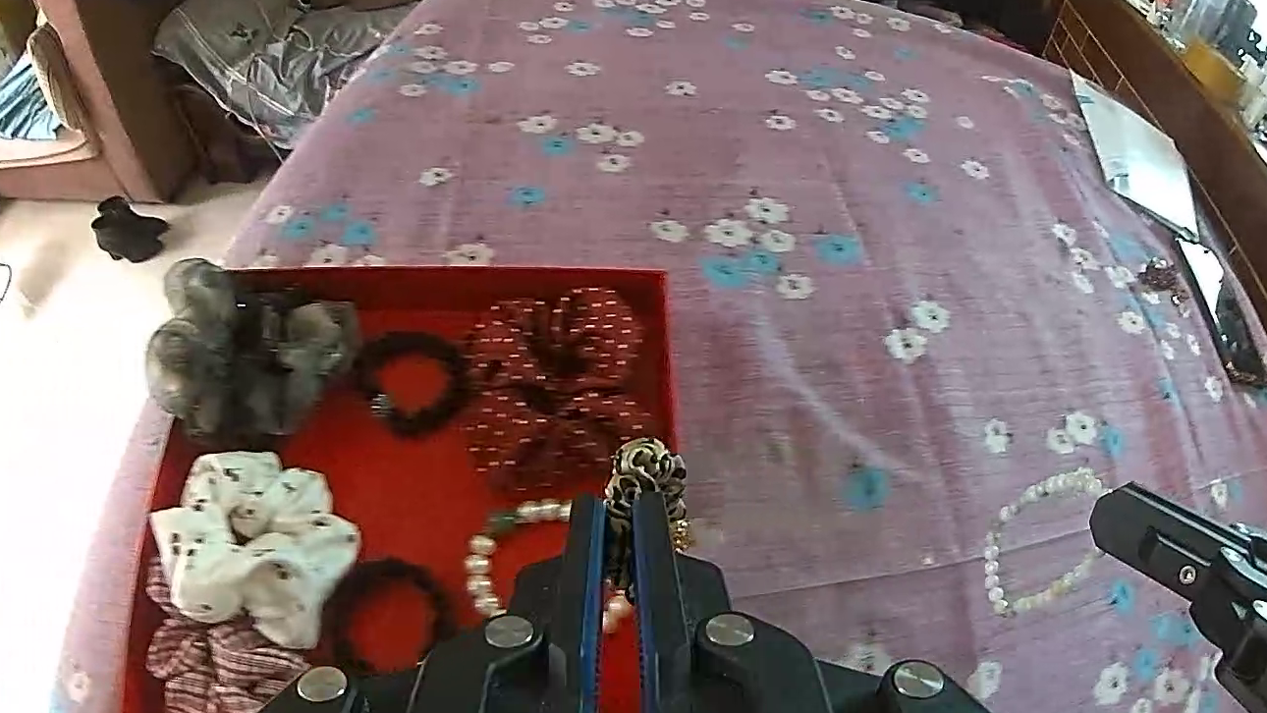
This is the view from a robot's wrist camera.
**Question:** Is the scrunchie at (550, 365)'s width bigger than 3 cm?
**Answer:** yep

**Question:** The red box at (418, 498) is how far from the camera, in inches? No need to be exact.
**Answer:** about 10 in

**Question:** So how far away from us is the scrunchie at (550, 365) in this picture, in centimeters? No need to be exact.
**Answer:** about 26 cm

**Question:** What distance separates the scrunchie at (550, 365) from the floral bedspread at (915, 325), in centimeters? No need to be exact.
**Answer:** about 21 cm

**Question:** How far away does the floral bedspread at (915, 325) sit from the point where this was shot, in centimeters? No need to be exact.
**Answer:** about 32 cm

